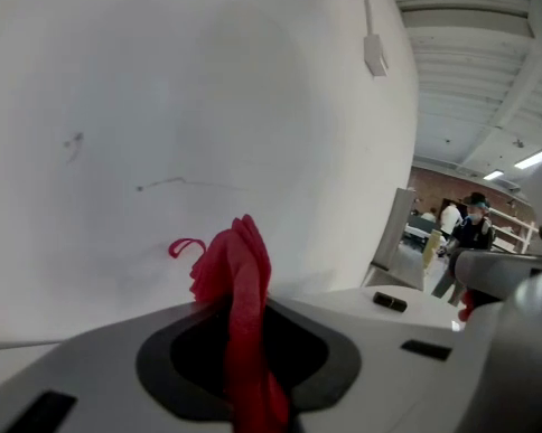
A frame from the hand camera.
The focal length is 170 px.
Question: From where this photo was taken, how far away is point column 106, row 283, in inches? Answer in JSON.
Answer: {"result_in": 4.1}

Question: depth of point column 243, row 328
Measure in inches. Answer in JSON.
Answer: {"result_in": 3.1}

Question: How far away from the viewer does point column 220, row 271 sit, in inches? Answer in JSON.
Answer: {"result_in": 4.1}

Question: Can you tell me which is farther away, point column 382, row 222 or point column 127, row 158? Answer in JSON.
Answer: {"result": "point column 382, row 222"}

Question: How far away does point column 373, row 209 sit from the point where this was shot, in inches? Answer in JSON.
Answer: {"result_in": 26.7}

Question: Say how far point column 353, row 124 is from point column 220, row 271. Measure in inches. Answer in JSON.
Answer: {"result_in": 15.0}

